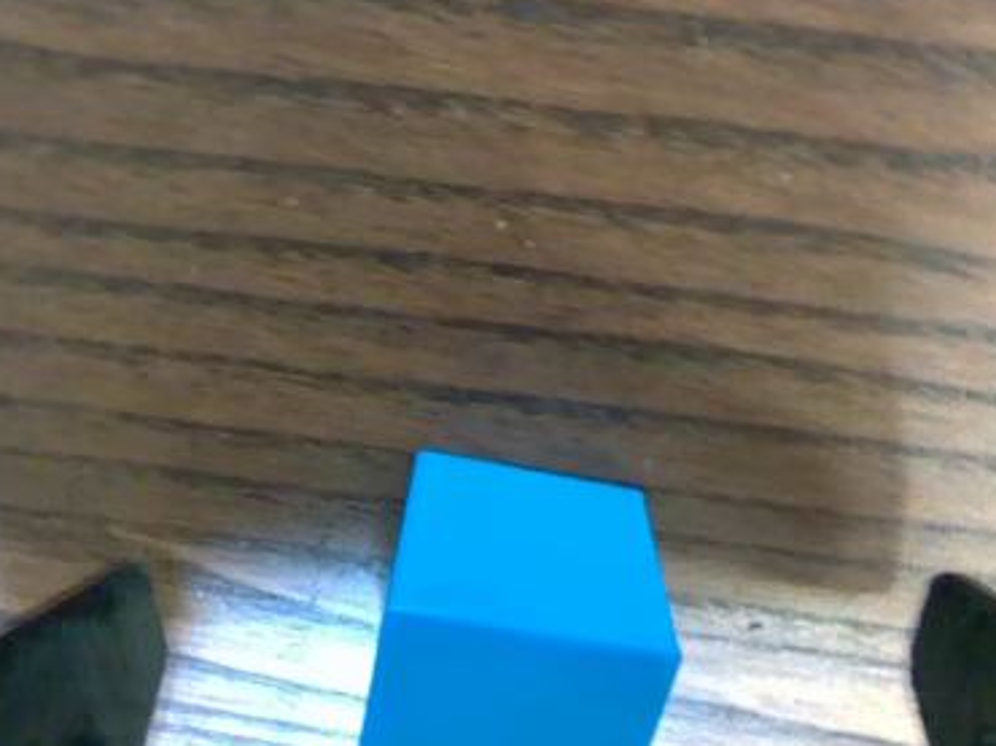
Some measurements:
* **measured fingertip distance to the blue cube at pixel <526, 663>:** 22mm.
